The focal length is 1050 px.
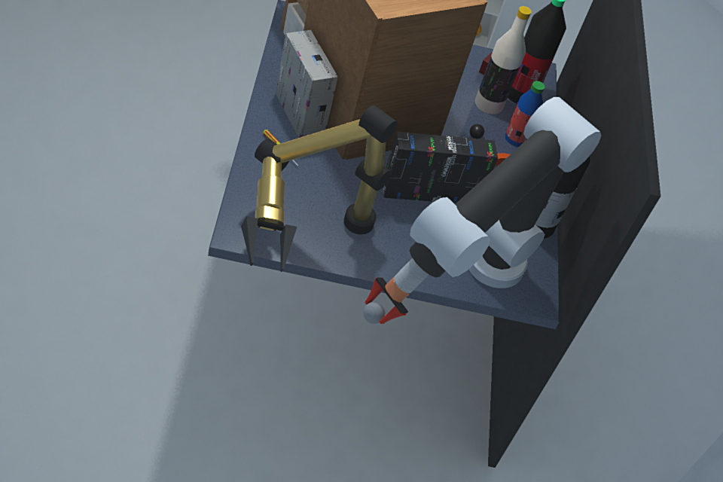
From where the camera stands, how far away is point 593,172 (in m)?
2.356

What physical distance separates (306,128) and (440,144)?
332 millimetres

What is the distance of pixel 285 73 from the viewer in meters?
2.476

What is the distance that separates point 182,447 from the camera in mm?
2619

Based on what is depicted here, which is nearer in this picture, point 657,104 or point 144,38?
point 144,38

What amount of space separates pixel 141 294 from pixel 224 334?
0.834ft

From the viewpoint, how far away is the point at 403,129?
2.469m

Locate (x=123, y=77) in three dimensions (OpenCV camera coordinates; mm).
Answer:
(-775, -532, 3413)

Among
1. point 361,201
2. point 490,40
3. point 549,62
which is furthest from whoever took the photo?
point 490,40

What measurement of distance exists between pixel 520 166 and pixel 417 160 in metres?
0.383

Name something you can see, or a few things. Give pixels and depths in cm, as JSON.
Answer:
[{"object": "box", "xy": [437, 166], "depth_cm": 234.0}]

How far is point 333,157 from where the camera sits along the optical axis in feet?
8.072

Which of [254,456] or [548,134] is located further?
[254,456]

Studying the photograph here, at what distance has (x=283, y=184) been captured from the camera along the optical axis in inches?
85.39

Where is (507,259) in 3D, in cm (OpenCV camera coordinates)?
(30.9, 3.9, 222.3)

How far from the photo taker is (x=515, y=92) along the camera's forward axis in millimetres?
2689

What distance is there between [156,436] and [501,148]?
1.120m

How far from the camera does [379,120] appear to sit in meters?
2.043
